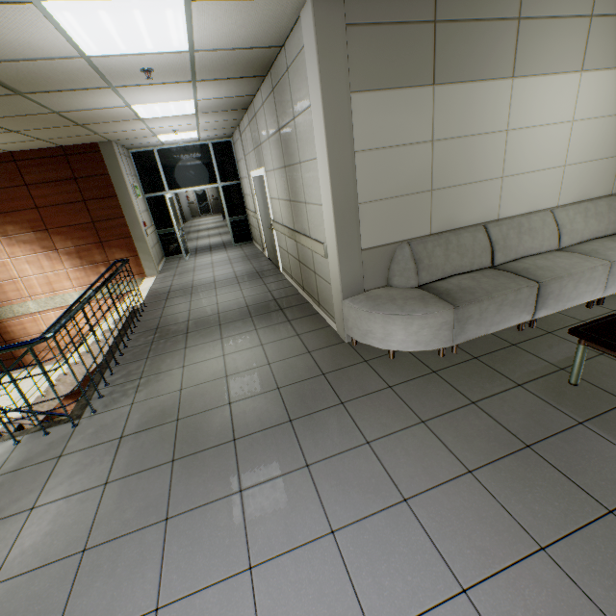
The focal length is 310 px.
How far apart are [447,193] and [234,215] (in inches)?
323

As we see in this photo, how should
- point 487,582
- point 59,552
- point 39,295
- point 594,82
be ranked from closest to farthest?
point 487,582 → point 59,552 → point 594,82 → point 39,295

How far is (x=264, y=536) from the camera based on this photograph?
1.88 metres

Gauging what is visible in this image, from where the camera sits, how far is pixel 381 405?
2.75 m

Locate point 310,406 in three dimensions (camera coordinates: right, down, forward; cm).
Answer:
(2, 92, 287)

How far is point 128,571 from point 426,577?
169 centimetres

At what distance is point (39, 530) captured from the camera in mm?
2117

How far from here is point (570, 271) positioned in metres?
3.39

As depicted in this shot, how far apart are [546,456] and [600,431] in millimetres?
508

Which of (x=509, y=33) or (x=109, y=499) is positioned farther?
(x=509, y=33)

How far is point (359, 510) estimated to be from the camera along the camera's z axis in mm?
1944

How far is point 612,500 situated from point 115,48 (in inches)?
204

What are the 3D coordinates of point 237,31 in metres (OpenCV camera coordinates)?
(-0.67, -2.63, 2.93)

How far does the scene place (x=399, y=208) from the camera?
136 inches

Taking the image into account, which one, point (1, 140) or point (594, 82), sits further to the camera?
point (1, 140)

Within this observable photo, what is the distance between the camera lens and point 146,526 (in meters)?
2.04

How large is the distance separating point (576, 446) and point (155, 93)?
20.0 feet

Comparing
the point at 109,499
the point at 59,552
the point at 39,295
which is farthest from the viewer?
the point at 39,295

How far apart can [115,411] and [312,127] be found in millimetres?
3619

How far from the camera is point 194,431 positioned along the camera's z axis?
2779mm

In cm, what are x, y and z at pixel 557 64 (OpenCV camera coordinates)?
(278, -272, 343)

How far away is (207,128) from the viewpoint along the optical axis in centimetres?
748
